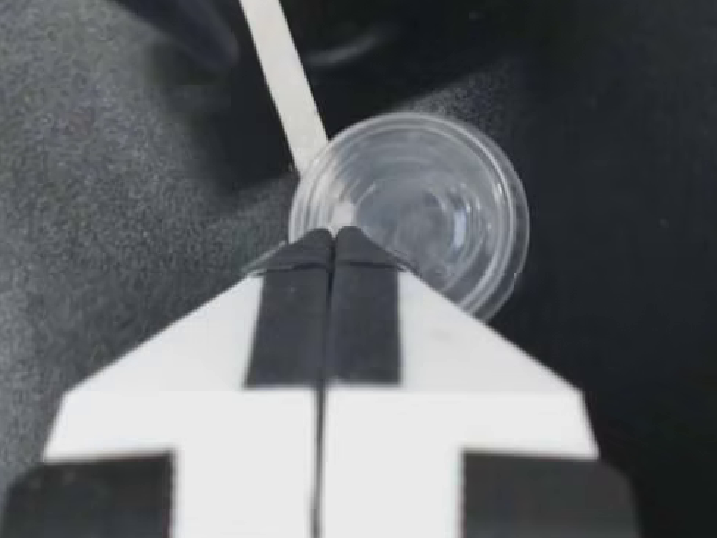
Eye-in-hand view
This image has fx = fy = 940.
the spot at pixel (x=30, y=199) → the spot at pixel (x=315, y=41) length (centimetres): 8.4
the spot at pixel (x=25, y=128) to the spot at pixel (x=247, y=121) straight line (centimetres): 6.3
estimated depth of the spot at pixel (x=30, y=199) (centimetres): 23.8
the spot at pixel (x=13, y=435) camera distance (centimetres): 22.9
true distance the spot at pixel (x=13, y=435) to the spot at pixel (x=38, y=432) (centimetres): 0.7
distance camera to the spot at pixel (x=315, y=41) (centimetres): 22.3
distance camera to the spot at pixel (x=25, y=128) (centimetres): 24.2
